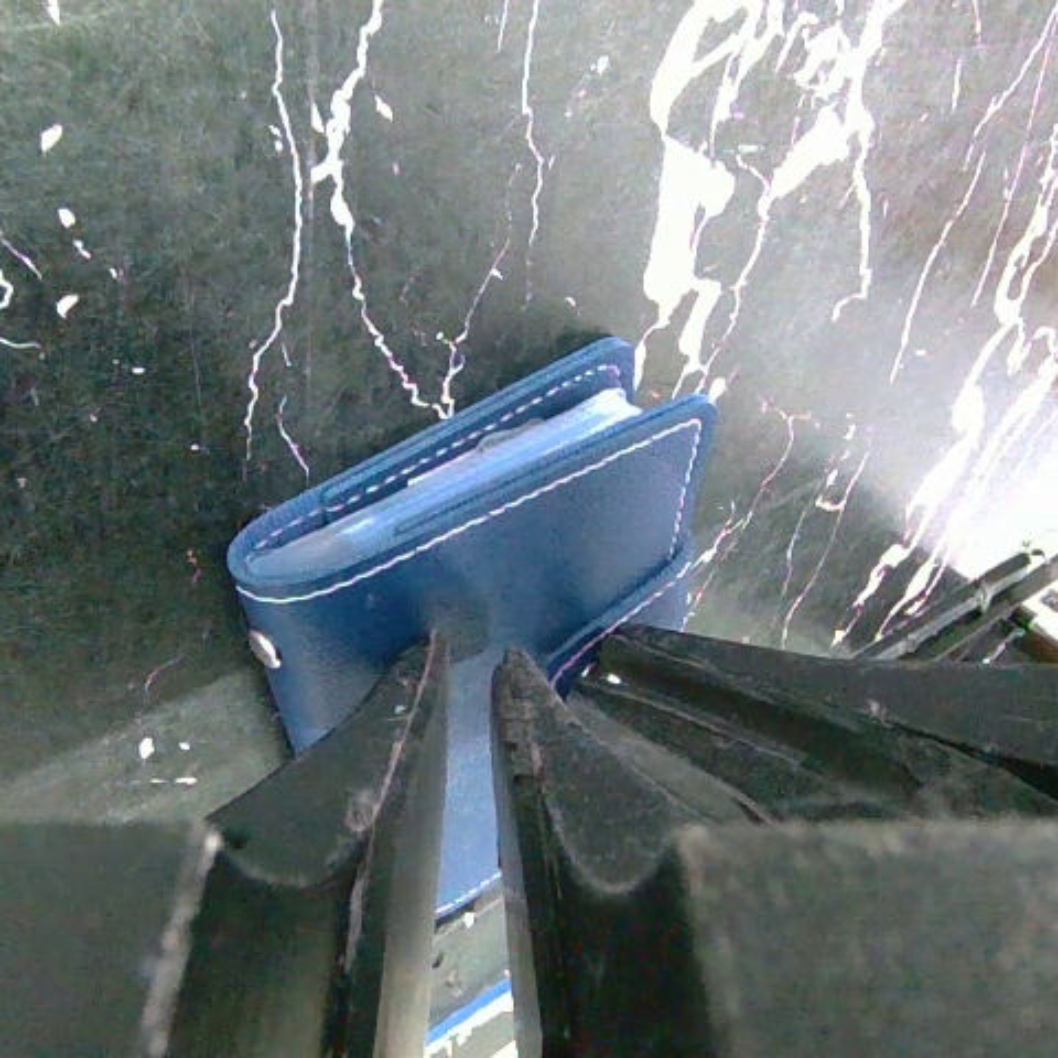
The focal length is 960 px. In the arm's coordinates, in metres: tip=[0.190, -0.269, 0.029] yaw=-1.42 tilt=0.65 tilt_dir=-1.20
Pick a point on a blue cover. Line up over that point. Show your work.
Blue cover: at (543, 563)
Spot straight below the gripper: (461, 651)
Gap right in the picture ≈ 0.016 m
Gap up in the picture ≈ 0.011 m
Picture right, in the arm's axes = (cos(yaw), sin(yaw)) = (cos(-1.42), sin(-1.42)) = (0.150, -0.989)
Picture up, in the arm's axes = (-sin(yaw), cos(yaw)) = (0.989, 0.150)
Move = gap right × picture right + gap up × picture up = 0.016 × (0.150, -0.989) + 0.011 × (0.989, 0.150) = (0.013, -0.014) m
Goal = tip + move = (0.190, -0.269) + (0.013, -0.014) = (0.203, -0.283) m
Distance to move = √(0.013² + (-0.014)²) = 0.019 m
Lined up before moving (within 0.02 m)? 0.019 < 0.02, so yes
